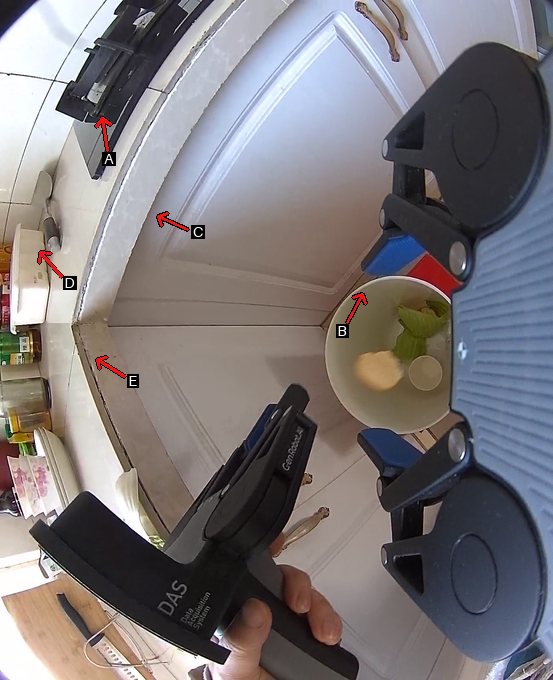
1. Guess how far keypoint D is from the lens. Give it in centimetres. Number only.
45.9
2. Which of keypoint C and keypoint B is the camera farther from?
keypoint B
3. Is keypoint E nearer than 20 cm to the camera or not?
No.
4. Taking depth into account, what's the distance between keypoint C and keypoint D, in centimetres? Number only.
34.5
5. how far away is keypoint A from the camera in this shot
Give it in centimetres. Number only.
27.8
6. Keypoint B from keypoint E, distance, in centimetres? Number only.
40.0
